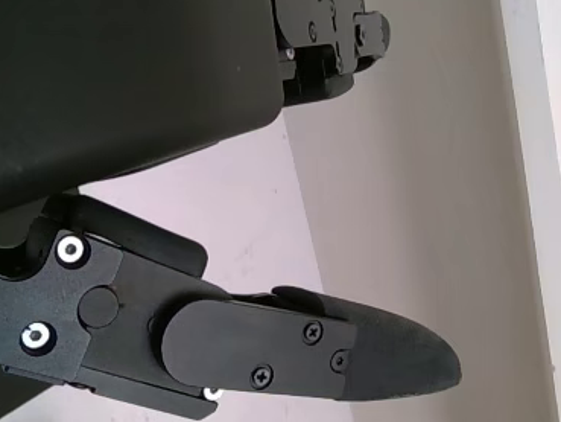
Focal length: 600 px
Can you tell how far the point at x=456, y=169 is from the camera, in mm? 535
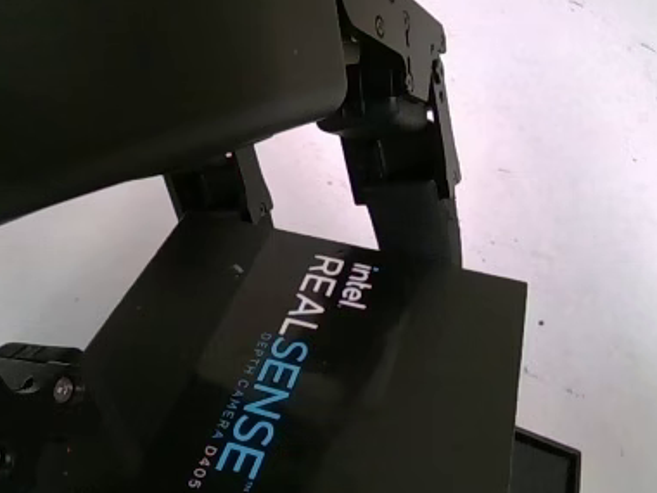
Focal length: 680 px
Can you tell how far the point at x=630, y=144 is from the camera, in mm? 311
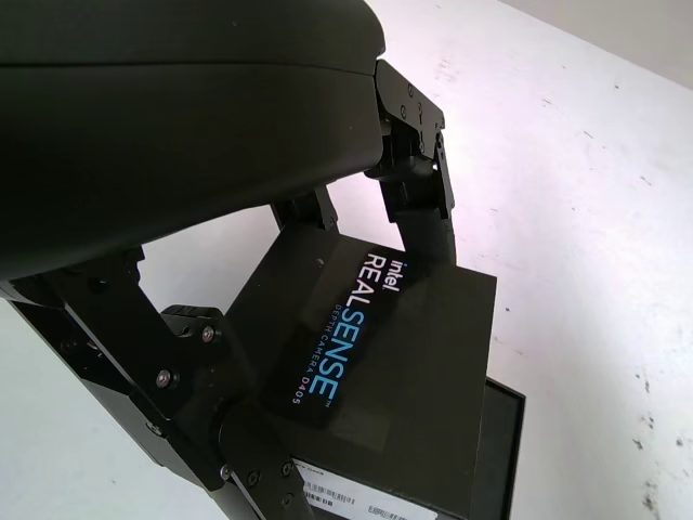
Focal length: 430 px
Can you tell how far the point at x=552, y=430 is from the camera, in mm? 228
